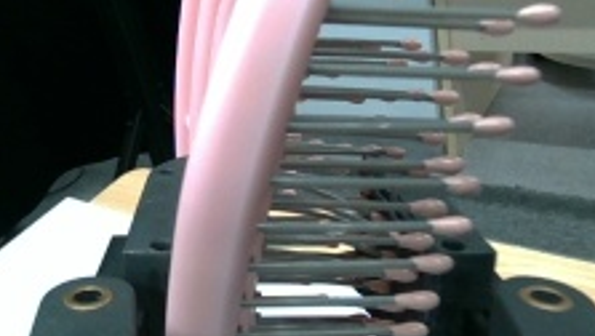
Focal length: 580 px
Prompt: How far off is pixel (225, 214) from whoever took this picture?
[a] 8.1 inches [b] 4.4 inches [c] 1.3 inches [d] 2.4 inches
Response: [d]

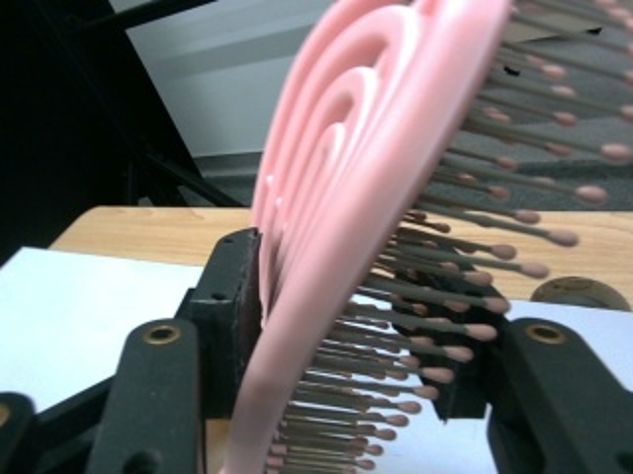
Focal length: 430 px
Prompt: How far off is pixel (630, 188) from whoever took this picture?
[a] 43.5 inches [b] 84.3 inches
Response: [a]

